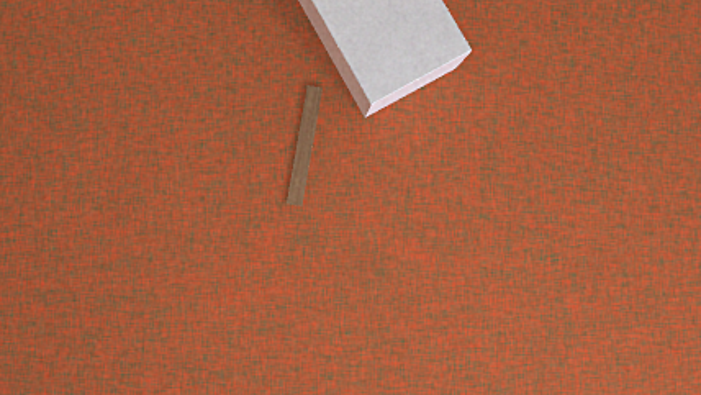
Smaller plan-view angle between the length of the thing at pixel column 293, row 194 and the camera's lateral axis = 80 deg
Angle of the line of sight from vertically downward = 5 deg
